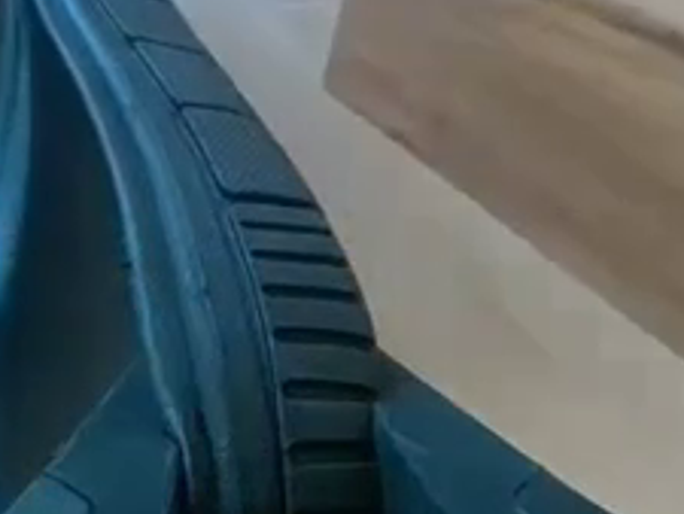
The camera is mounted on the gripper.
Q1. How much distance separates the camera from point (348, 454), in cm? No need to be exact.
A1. Its depth is about 9 centimeters.

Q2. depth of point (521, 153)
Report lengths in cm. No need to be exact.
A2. Roughly 18 centimeters from the viewpoint.

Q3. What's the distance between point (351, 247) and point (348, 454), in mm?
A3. Roughly 136 millimeters in a straight line.

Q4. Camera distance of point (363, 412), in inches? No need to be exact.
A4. 4 inches or so.

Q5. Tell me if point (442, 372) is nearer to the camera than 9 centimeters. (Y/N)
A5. N.

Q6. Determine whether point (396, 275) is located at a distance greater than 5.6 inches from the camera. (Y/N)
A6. Y.

